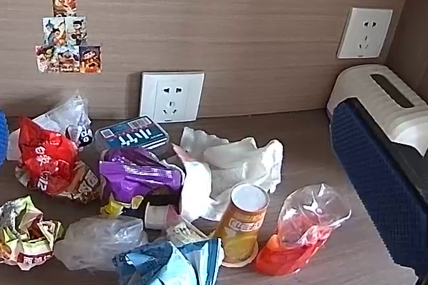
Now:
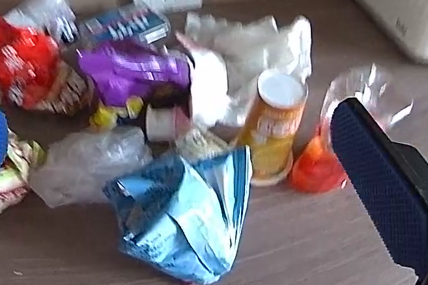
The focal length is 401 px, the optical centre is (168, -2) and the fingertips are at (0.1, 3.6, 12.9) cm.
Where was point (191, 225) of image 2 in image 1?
out of view
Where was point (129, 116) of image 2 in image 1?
[132, 208]
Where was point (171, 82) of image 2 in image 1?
[167, 186]
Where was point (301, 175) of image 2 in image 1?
[262, 262]
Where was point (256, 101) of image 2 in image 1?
[230, 205]
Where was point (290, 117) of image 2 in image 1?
[254, 219]
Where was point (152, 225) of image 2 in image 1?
out of view
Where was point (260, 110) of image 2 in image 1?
[232, 213]
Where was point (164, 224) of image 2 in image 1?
out of view
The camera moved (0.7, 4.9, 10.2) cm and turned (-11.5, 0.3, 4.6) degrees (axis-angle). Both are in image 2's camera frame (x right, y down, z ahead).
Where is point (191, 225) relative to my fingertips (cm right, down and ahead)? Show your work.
Same point in image 1: out of view, so can't triangulate
Depth by eye ≈ 18.7 cm
Right of the camera ≈ 1.2 cm
Down from the camera ≈ 12.0 cm
Offset = (right, down, depth) - fingertips = (1.2, 12.0, 18.7) - (0.1, 3.6, 12.9) = (1.1, 8.4, 5.8) cm
Between the fingers? no
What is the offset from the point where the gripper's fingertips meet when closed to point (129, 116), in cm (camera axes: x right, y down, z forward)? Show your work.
Same point in image 1: (132, 208)
Lens distortion: large, but it has little effect on this depth
With the camera's turn undone = (132, 208) rotated by (11.5, -0.3, -4.6) degrees = (145, 116)
Disparity in x = 145 - 129 = 16 px
Pixels from centre = 145 - 168 = -23 px
Depth = (focal length · move right - pixels from centre · move ahead) / disparity = (401 · 0.7 - (-23) · 10.2) / 16 = (280.7 - (-234.6)) / 16 = 515.3 / 16 = 32.2 cm
Right of the camera ≈ -3.3 cm
Down from the camera ≈ 9.8 cm
Offset = (right, down, depth) - fingertips = (-3.3, 9.8, 32.2) - (0.1, 3.6, 12.9) = (-3.4, 6.2, 19.3) cm
Between the fingers? no
